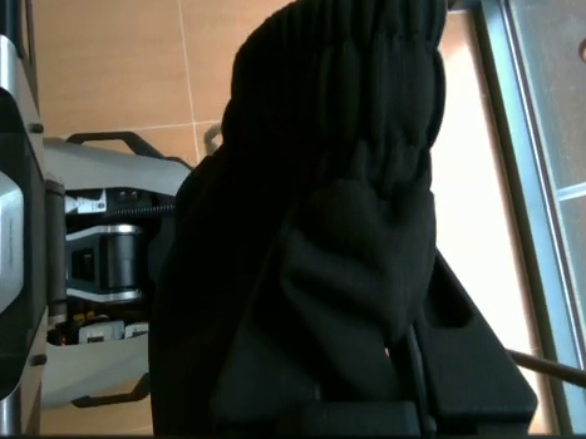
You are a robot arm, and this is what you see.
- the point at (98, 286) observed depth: 888 mm.
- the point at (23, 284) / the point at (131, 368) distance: 581 mm.
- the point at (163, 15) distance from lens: 1182 mm.
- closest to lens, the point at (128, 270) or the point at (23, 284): The point at (23, 284).
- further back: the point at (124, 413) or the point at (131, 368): The point at (124, 413).
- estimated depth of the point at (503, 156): 1191 mm.
